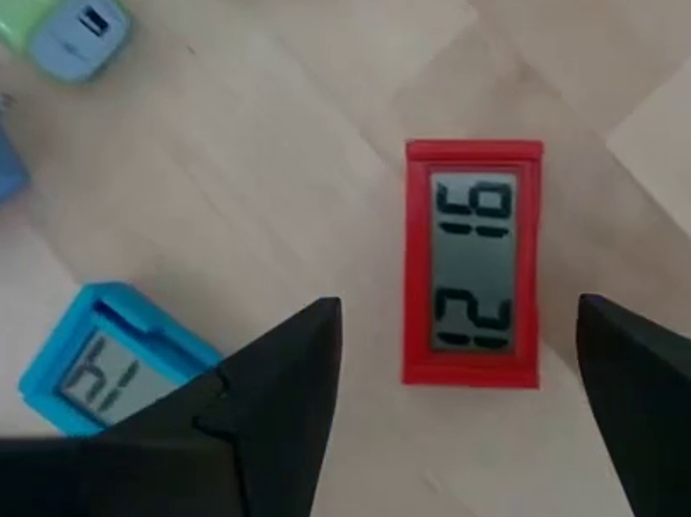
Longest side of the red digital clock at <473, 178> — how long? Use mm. about 61 millimeters
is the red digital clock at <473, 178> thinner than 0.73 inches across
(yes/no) no
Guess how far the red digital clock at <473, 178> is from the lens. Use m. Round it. about 0.14 meters
